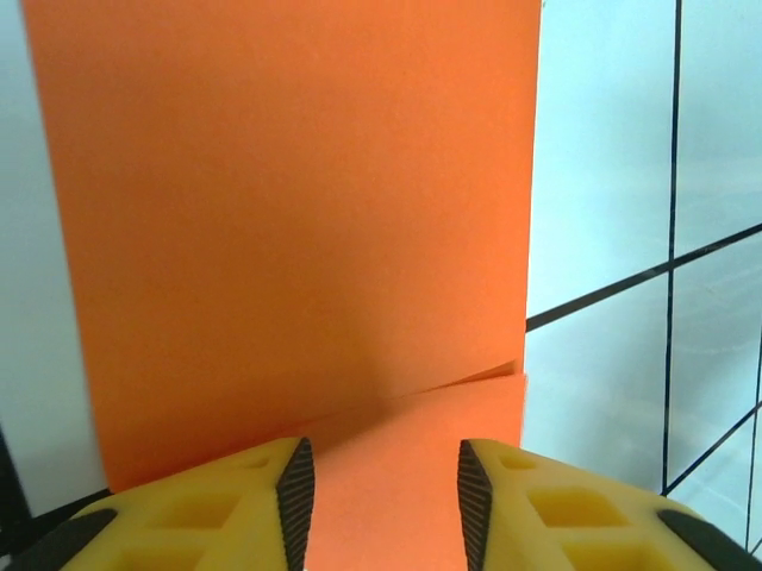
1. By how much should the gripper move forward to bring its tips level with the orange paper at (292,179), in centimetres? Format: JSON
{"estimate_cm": 1.8}
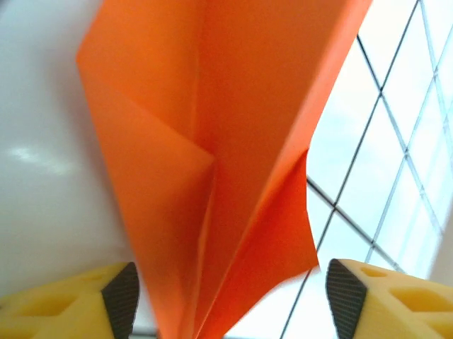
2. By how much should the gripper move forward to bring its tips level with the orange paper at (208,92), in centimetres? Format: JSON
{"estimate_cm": 3.8}
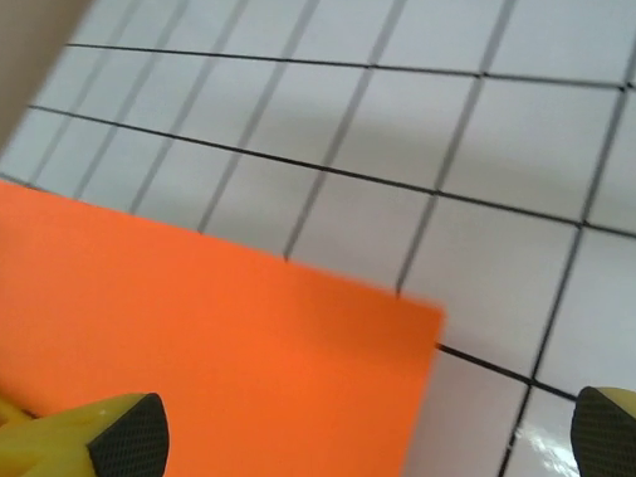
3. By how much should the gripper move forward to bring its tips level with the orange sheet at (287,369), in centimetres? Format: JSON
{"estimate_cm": 7.8}
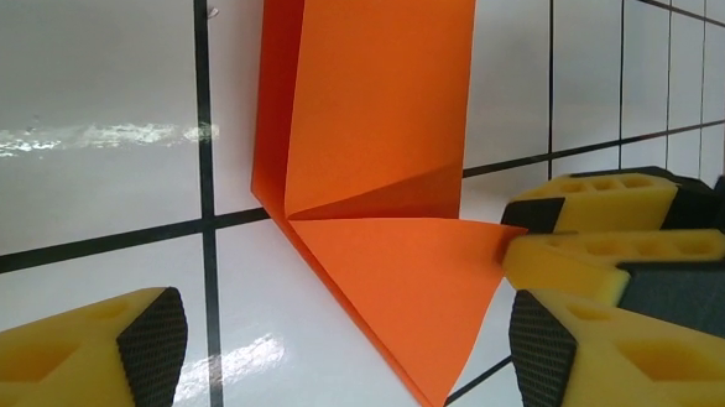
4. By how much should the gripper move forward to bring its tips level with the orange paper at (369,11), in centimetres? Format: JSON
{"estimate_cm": 9.4}
